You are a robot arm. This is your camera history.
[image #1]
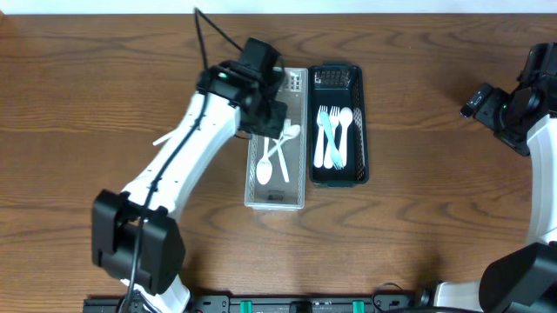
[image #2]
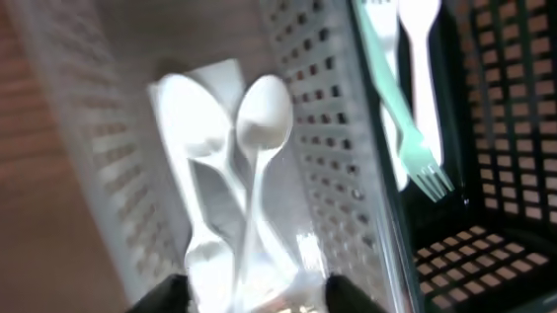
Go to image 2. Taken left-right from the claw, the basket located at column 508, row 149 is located 18.1 centimeters to the right.
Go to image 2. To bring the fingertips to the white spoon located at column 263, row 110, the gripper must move 0.8 centimeters to the right, 1.8 centimeters up and 14.3 centimeters forward.
